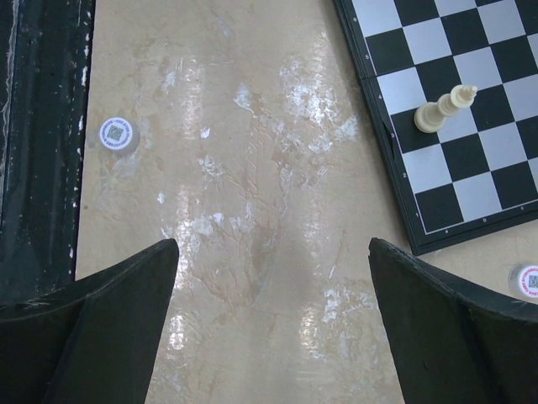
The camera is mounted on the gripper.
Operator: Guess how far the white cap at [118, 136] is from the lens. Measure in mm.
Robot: About 284 mm
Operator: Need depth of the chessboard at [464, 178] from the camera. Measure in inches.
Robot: About 11.1 in
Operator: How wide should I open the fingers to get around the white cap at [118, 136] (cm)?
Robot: About 3.2 cm
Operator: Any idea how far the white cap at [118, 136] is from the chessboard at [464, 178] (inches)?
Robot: About 11.8 in
